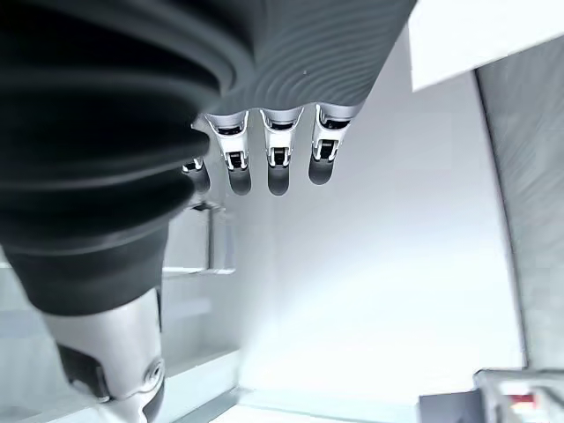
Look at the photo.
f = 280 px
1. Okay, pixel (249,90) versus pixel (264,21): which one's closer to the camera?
Pixel (264,21).
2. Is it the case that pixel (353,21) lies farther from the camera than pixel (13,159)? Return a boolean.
True
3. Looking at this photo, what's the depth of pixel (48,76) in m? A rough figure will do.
Roughly 0.10 metres.
